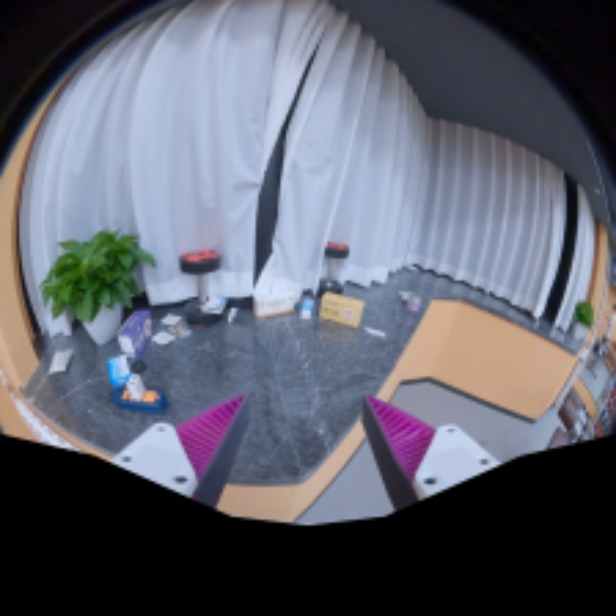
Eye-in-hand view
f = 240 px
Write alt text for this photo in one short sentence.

A fisheye view past two magenta-ridged gripper fingers shows boxes and other items scattered in a curtained room.

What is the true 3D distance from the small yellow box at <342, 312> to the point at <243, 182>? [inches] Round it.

26

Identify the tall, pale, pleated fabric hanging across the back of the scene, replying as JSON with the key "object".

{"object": "curtains"}

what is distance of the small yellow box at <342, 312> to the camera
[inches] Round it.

40

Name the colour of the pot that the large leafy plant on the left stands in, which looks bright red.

The pot is white, not red.

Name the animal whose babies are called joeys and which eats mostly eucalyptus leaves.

The koala.

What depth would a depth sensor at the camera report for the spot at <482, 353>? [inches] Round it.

64

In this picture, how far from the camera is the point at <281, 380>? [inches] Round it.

27

